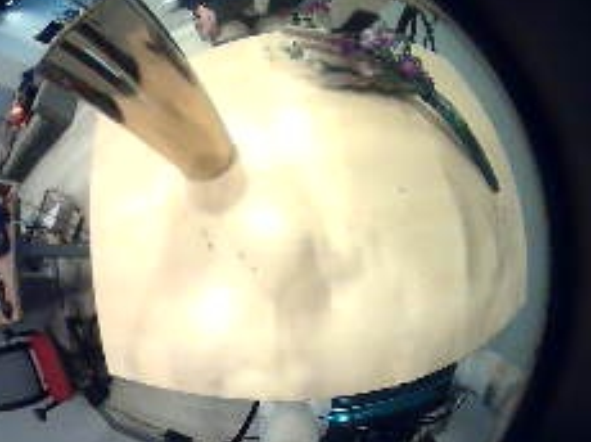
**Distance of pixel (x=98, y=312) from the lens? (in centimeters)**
22.3

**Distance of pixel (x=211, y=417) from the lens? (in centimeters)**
75.4

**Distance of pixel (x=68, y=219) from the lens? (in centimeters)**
84.3

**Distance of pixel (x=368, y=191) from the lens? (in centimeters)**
31.9

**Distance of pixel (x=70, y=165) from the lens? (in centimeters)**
98.7

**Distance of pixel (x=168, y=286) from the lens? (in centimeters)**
25.8

